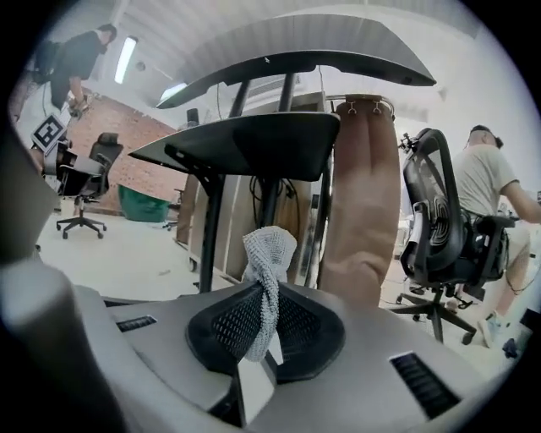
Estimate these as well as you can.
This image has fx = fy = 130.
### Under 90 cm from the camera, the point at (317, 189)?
Yep.

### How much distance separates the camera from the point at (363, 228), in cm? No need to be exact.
37 cm.

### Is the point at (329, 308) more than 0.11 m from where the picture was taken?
Nope.

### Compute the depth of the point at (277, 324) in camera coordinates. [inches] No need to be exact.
4 in.

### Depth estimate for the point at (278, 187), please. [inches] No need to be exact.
15 in.

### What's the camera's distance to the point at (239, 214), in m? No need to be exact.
0.59 m.

